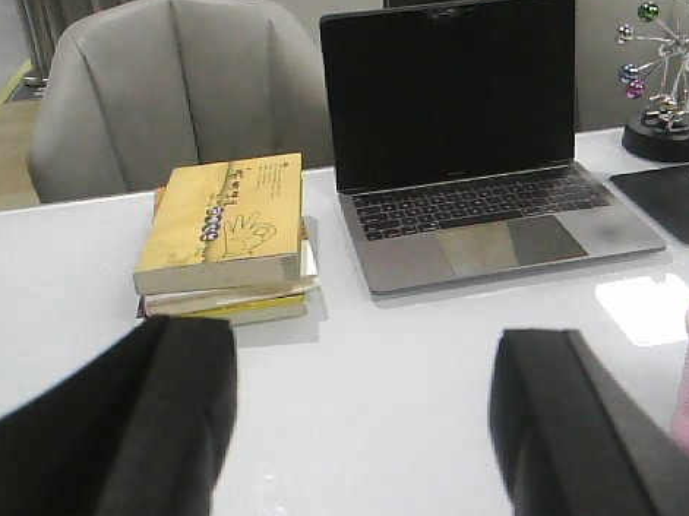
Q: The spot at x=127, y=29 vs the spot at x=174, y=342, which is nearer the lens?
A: Pretty sure it's the spot at x=174, y=342.
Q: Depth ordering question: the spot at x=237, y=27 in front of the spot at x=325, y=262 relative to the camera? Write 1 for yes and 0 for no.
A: 0
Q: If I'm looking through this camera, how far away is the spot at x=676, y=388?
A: I'd estimate 22.0 inches.
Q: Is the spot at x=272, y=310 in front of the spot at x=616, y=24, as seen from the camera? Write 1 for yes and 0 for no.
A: 1
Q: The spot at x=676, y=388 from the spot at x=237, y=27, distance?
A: Close to 33.6 inches.
